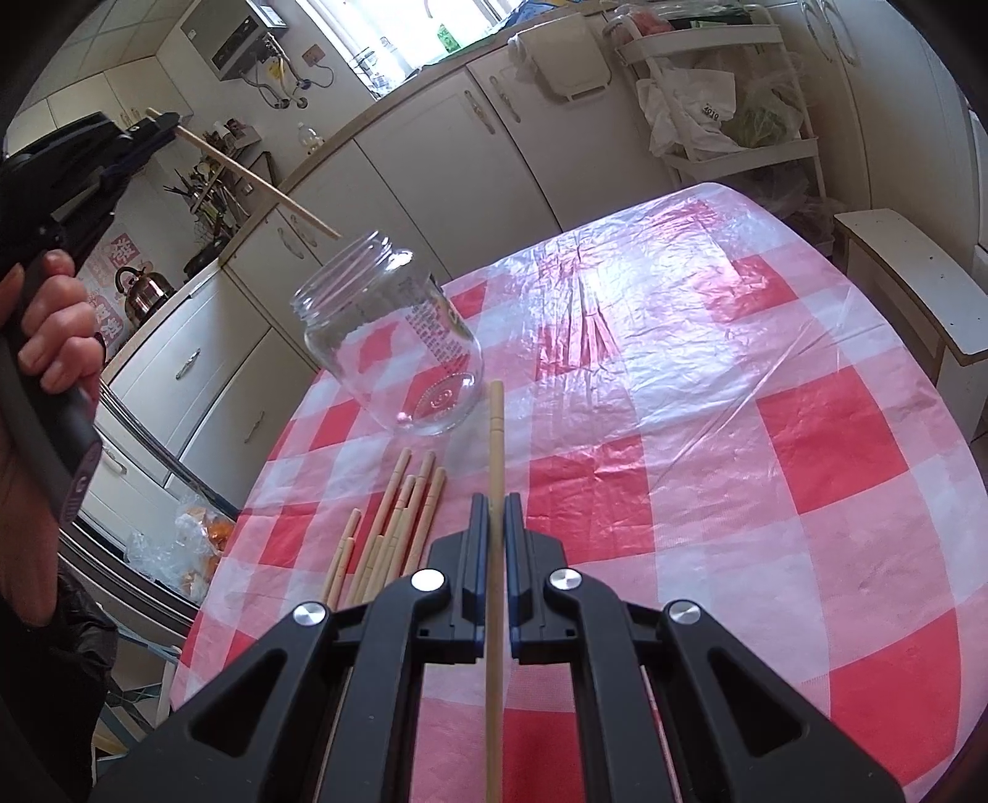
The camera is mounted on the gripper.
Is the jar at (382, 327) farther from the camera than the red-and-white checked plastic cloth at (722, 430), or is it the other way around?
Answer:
jar
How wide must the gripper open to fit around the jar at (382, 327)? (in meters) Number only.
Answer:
0.078
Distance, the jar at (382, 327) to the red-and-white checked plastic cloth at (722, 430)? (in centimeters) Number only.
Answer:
16.9
